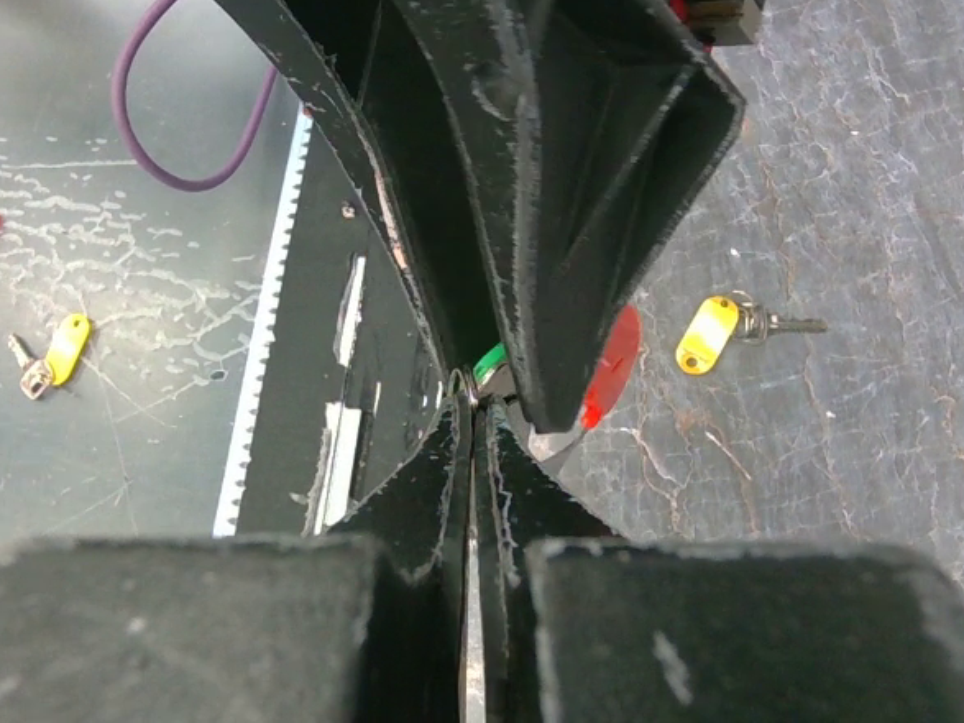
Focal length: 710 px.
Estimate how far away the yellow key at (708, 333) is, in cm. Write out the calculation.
Physical size ≈ 5.0 cm
Edge pixels: (685, 372), (729, 298)
Apparent size = √((729 - 685)² + (372 - 298)²) = 86 px
Distance from the camera = focal length · physical size / apparent size = 710 · 5.0 / 86 = 41.3 cm
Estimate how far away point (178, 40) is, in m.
0.527
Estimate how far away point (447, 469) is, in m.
0.102
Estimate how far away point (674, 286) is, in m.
0.419
